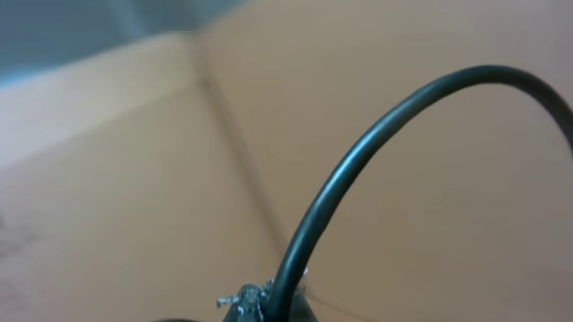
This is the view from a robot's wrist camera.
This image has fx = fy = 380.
what is distance of the spot at (168, 268) to the camera
Answer: 93.2 centimeters
What distance is the spot at (352, 140) from the camera at?
Answer: 68.3 centimeters
the spot at (377, 161) further than 30 centimeters from cam
Yes or no?
Answer: yes
How far from the camera would you say the spot at (572, 66) is?
Answer: 39.0 centimeters
